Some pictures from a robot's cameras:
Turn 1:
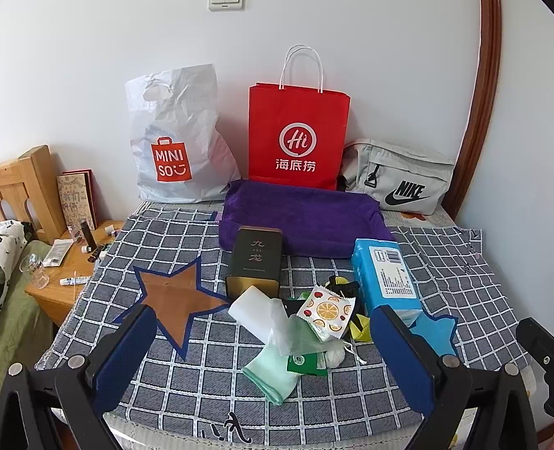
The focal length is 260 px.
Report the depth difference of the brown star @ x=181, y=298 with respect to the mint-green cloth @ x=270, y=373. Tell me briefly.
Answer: Roughly 9.1 cm farther from the camera.
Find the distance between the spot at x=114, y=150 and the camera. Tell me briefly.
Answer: 66.1 cm from the camera.
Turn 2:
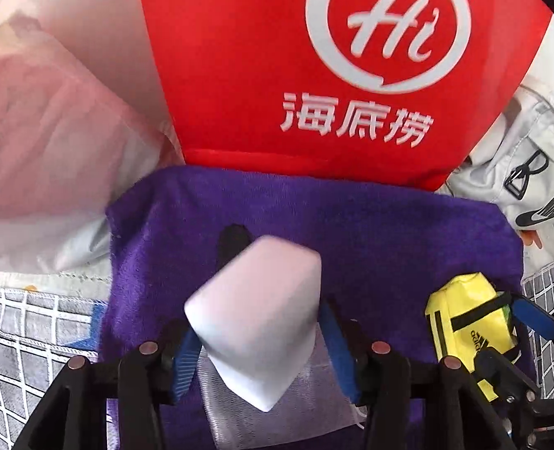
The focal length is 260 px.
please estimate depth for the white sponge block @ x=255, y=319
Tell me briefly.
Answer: Maybe 8.0 cm.
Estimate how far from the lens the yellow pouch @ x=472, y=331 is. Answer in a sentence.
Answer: It's about 14.0 cm away.
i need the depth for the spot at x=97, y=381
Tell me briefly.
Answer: Looks like 5.7 cm.
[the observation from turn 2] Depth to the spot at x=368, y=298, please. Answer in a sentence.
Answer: It's about 17.3 cm away.
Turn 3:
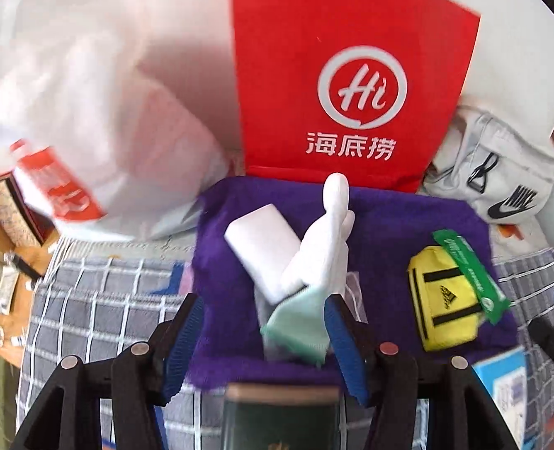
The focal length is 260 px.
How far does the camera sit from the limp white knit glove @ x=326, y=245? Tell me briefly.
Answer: 17.7 cm from the camera.
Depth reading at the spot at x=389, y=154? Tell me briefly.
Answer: 25.4 cm.
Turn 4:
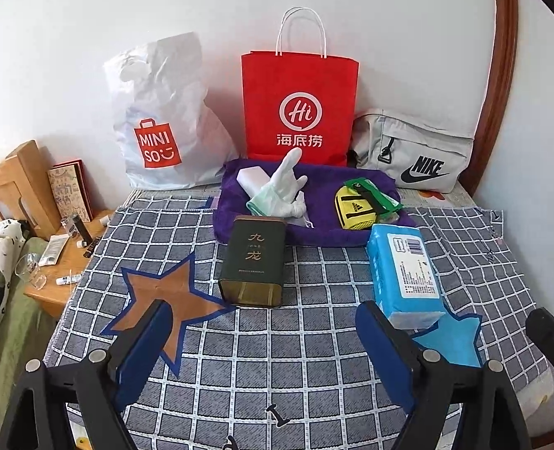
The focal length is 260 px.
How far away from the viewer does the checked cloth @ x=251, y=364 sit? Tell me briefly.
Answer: Depth: 27.1 cm.
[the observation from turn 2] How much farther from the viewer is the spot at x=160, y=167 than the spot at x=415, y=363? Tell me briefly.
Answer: Estimated 9.9 cm.
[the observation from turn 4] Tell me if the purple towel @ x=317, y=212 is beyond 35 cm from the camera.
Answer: Yes
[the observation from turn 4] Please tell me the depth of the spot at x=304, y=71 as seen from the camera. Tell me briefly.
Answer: Around 41.8 cm.
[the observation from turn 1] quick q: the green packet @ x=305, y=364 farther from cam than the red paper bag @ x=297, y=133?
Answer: No
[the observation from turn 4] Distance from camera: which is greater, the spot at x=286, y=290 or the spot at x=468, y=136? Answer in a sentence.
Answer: I think the spot at x=468, y=136.
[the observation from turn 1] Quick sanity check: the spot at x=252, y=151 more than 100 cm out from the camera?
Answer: No
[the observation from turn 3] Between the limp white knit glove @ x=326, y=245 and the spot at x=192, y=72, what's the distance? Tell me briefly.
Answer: About 26.7 cm.
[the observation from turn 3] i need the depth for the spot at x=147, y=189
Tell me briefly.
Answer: Estimated at 19.4 cm.
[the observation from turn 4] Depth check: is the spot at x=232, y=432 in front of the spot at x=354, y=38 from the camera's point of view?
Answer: Yes
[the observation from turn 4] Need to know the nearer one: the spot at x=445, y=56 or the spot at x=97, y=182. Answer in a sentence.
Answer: The spot at x=445, y=56 is nearer.
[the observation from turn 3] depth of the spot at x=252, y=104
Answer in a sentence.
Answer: The spot at x=252, y=104 sits about 21.5 cm away.
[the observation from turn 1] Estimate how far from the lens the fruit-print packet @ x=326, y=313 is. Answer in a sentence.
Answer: It's about 31.1 cm away.
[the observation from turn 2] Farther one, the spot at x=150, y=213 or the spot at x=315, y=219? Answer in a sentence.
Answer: That's the spot at x=315, y=219.
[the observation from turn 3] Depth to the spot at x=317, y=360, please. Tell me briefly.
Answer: Looks like 19.5 cm.
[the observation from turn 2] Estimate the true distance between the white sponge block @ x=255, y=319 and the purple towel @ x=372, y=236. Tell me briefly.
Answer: 14.2 cm
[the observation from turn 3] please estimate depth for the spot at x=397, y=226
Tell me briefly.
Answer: 29.2 cm from the camera.
